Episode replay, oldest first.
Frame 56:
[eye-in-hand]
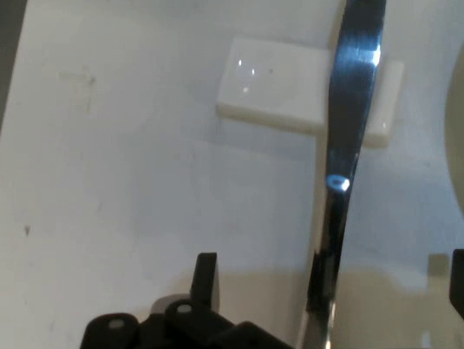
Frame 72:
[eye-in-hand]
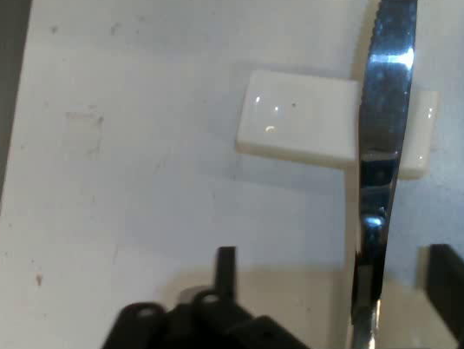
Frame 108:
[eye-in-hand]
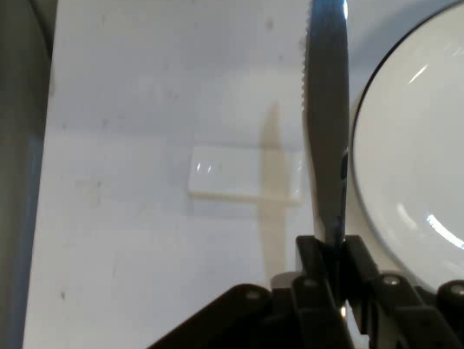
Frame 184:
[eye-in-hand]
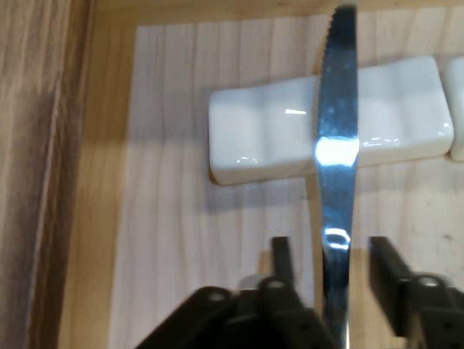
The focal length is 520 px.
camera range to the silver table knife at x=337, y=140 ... 8.9 in
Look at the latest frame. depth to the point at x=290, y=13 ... 10.5 in
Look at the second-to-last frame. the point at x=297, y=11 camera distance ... 13.8 in
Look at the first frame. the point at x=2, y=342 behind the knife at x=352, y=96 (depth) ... 1.7 in
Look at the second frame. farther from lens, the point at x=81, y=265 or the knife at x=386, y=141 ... the point at x=81, y=265
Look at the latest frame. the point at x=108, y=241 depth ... 10.2 in
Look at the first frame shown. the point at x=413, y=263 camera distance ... 8.2 in
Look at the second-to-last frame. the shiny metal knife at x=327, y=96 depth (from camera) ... 6.0 in
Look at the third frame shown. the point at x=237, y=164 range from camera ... 12.8 in
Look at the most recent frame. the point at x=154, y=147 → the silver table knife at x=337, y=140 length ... 3.7 in
